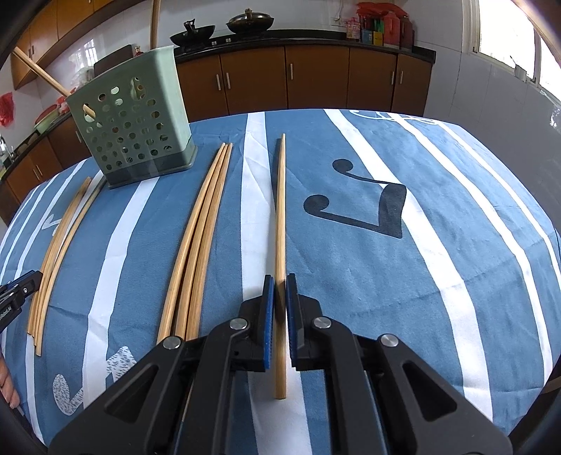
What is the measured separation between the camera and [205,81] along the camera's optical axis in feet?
3.355

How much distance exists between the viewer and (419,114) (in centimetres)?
134.8

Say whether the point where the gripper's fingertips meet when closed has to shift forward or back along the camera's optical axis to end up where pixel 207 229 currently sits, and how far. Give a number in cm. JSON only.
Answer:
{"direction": "forward", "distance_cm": 3.1}

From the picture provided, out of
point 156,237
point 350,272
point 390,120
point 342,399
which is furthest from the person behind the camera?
point 390,120

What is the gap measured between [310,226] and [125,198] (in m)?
0.210

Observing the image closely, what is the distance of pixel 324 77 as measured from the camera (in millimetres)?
1119

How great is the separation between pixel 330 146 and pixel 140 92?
223 mm

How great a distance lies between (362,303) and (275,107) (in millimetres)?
1391

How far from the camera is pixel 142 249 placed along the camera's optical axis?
15.5 centimetres

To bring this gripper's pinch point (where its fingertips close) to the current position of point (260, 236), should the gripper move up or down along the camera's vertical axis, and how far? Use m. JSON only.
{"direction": "up", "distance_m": 0.029}

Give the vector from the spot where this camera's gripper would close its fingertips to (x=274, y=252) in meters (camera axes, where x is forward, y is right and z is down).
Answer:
(0.020, -0.005, -0.019)

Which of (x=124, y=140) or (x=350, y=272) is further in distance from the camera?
(x=124, y=140)

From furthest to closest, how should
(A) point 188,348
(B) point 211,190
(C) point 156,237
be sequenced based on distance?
1. (B) point 211,190
2. (C) point 156,237
3. (A) point 188,348

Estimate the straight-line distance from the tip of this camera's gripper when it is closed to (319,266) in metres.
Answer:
0.029

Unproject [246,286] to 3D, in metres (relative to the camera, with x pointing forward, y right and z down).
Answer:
(0.133, -0.022, 0.038)

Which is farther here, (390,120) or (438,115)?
(438,115)

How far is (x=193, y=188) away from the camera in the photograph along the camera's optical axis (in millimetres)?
202

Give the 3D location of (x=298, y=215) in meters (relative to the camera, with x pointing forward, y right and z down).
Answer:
(0.171, 0.015, -0.010)

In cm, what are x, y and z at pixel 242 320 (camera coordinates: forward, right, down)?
(8.1, -1.6, 3.8)

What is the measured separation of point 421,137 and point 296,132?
0.703ft

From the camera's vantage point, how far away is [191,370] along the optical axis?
0.063 metres

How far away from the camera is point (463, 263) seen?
128 mm

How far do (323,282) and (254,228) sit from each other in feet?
0.218

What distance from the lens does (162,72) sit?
0.463ft

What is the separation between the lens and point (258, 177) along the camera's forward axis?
0.678 ft

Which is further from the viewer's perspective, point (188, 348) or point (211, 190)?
point (211, 190)

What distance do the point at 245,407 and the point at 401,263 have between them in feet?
0.446
